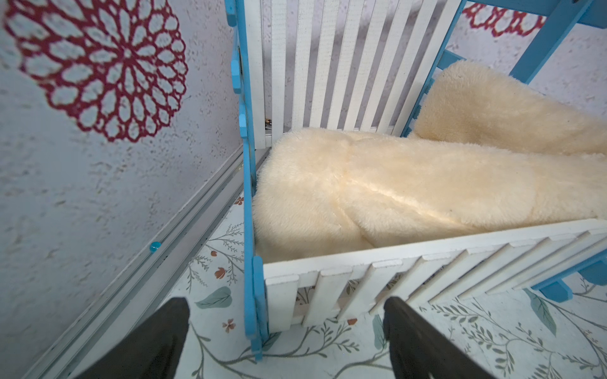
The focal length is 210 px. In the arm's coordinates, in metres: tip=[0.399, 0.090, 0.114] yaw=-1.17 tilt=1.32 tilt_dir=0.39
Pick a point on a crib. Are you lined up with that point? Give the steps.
Crib: pixel (433, 271)
Where the gripper would land if it went straight down: (286, 366)
Gap right in the picture: about 0.097 m
Gap up in the picture: about 0.034 m
Picture right, in the arm's axes = (cos(yaw), sin(yaw)) = (cos(-1.17), sin(-1.17)) = (0.390, -0.921)
Picture up, in the arm's axes = (-sin(yaw), cos(yaw)) = (0.921, 0.390)
Move = gap right * picture right + gap up * picture up = 0.097 * (0.390, -0.921) + 0.034 * (0.921, 0.390) = (0.069, -0.076) m
New position = tip + move = (0.399, 0.090) + (0.069, -0.076) = (0.468, 0.014) m
Length of the move = sqrt(0.069^2 + (-0.076)^2) = 0.103 m
Lined up (within 0.02 m)? 0.103 >= 0.02, so no
